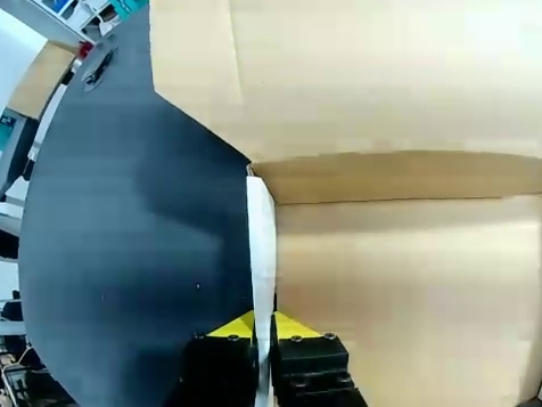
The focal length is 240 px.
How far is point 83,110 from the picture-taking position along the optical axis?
24.5cm

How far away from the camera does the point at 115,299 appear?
13.9 cm

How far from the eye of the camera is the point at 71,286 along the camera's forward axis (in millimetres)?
162

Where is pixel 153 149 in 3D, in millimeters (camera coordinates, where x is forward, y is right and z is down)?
(161, -87, -42)

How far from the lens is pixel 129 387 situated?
4.65 inches

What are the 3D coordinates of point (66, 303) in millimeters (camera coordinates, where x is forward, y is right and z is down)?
(161, -208, 95)

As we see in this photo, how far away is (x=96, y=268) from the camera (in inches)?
6.03

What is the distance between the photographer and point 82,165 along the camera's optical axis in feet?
0.655

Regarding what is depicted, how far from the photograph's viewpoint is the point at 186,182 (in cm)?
14.2

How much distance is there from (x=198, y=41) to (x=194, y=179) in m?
0.084

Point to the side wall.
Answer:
[261,244]

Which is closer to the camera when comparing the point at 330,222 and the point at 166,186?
the point at 330,222

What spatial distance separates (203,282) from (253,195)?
0.062 metres

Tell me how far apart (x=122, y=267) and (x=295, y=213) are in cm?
12.6

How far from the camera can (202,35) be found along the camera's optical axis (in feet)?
0.236

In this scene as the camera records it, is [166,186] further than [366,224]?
Yes

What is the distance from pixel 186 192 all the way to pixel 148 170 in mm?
44

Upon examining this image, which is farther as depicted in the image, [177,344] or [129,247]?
[129,247]
